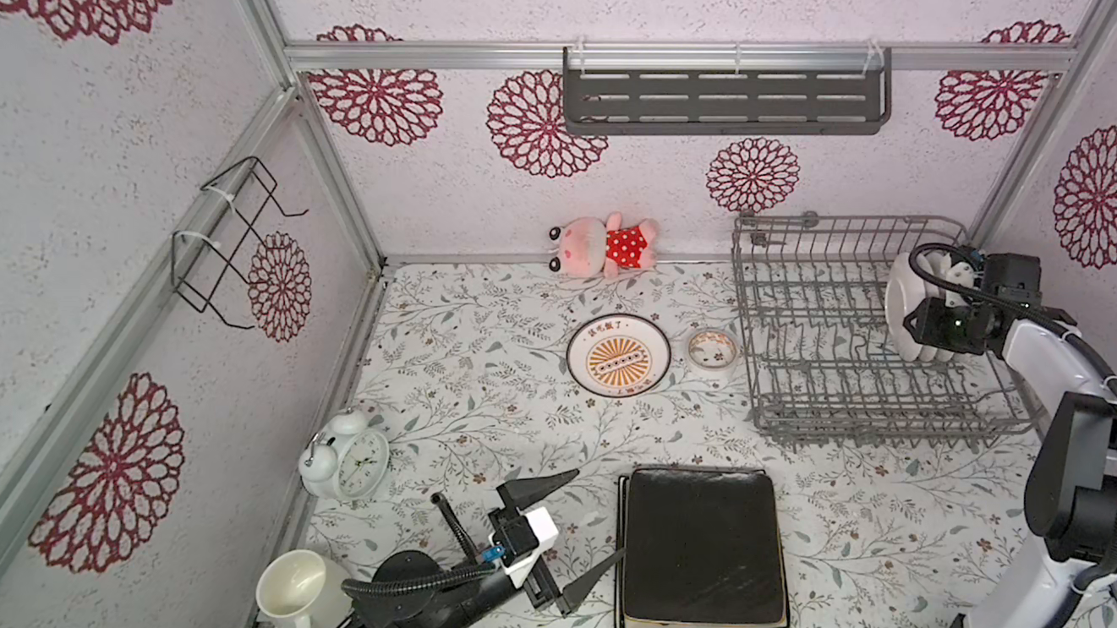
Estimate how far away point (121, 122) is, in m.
0.674
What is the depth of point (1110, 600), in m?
0.835
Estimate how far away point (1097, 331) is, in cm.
94.5
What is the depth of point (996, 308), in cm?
73.4
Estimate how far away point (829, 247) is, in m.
1.237
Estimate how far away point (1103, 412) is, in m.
0.509
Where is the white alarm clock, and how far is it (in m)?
(350, 460), 0.871 m
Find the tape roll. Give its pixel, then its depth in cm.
(710, 348), 109.9 cm
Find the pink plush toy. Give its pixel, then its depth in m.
(583, 248), 1.162 m
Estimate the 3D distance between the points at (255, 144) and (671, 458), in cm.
74.1
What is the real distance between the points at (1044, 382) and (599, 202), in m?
0.793
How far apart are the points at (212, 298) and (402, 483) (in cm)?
36.6
